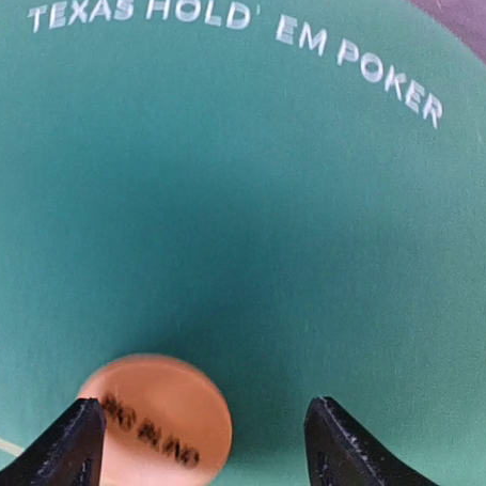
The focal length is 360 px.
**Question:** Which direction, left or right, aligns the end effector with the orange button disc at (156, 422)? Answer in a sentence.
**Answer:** Compared with the jaws, the orange button disc at (156, 422) is off to the left.

